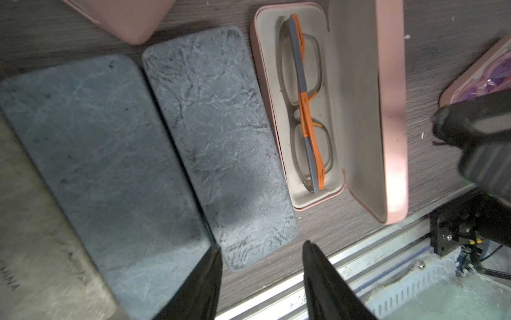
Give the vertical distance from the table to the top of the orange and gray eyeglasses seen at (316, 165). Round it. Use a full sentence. Measured up from the table, the highest point of the orange and gray eyeglasses seen at (316, 165) is at 1 inch.
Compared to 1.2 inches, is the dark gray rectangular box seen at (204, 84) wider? yes
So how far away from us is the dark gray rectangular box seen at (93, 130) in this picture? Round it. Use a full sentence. Seen from the camera, the dark gray rectangular box seen at (93, 130) lies at a depth of 4 inches.
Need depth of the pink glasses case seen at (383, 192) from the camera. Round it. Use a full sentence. In this image, the depth of the pink glasses case seen at (383, 192) is roughly 5 inches.
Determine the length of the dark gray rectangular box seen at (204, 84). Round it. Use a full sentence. The overall length of the dark gray rectangular box seen at (204, 84) works out to 6 inches.
